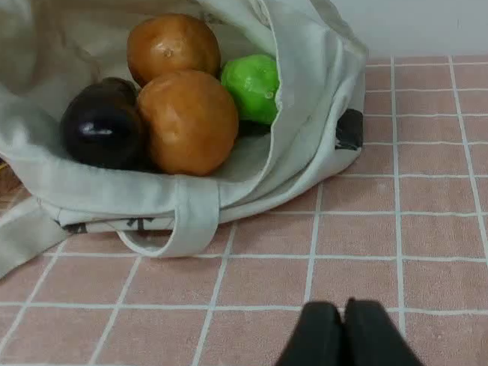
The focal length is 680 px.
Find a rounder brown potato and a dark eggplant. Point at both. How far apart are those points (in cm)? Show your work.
Rounder brown potato: at (184, 102), depth: about 37.5 cm
Dark eggplant: at (101, 123), depth: about 35.4 cm
Offset in the image plane: about 4.2 cm
Depth offset = 37.5 - 35.4 = 2.1 cm
Straight-line distance = sqrt(offset in the image plane^2 + depth offset^2) = sqrt(4.2^2 + 2.1^2) = 4.7 cm
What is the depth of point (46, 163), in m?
0.34
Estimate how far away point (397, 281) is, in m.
0.34
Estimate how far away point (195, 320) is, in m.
0.32
